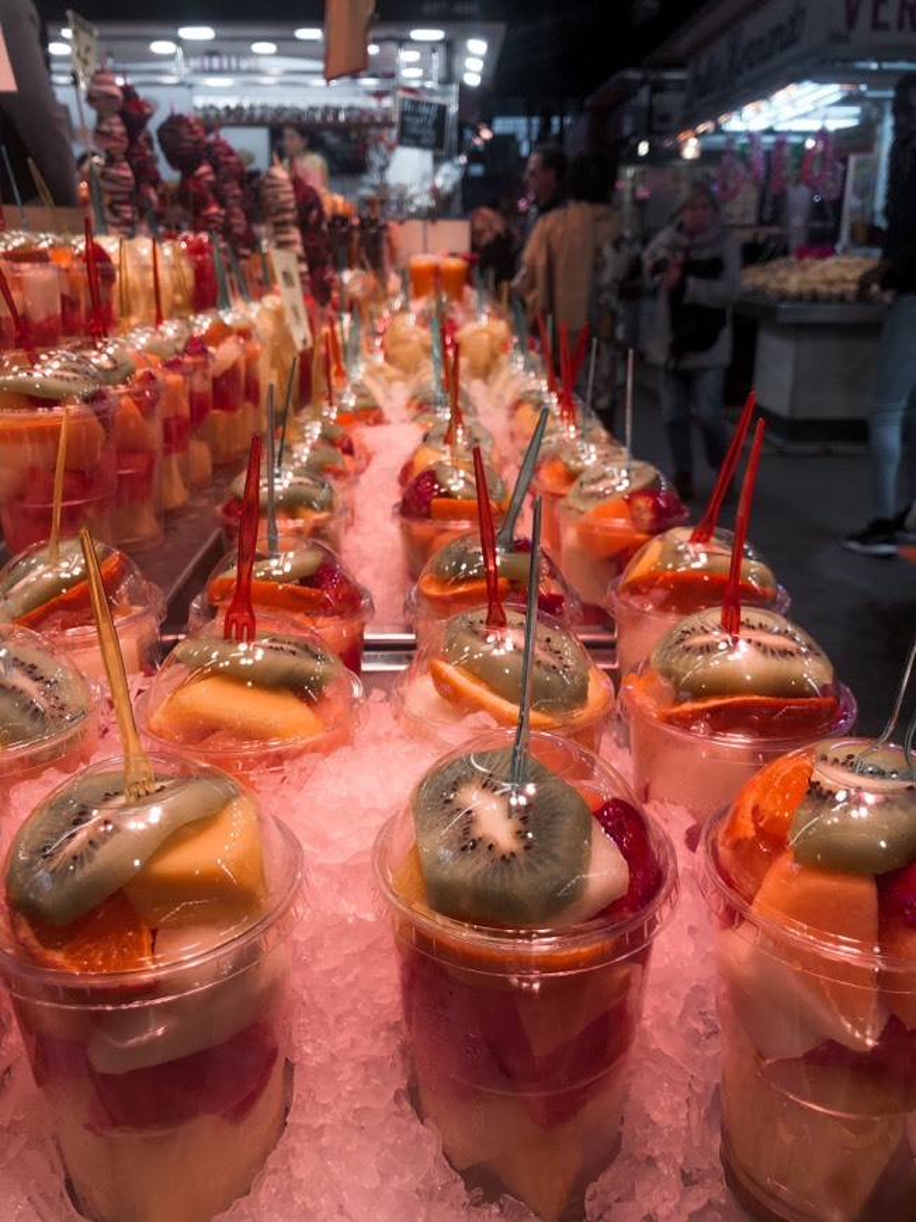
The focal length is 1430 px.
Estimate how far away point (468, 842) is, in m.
0.460
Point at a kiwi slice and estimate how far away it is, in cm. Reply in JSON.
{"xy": [742, 658], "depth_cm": 59.7}
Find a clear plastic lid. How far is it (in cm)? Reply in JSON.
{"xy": [527, 846], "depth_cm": 45.4}
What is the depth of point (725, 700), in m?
0.589
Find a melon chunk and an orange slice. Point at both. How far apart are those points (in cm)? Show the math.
Melon chunk: at (204, 871), depth ~ 45.0 cm
Orange slice: at (90, 940), depth ~ 44.3 cm
Difference in the image plane ~ 3.9 cm
Depth difference = 45.0 - 44.3 = 0.7 cm
Straight-line distance = sqrt(difference in the image plane**2 + depth difference**2) = sqrt(3.9**2 + 0.7**2) = 4.0 cm
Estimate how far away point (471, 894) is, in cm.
45.0
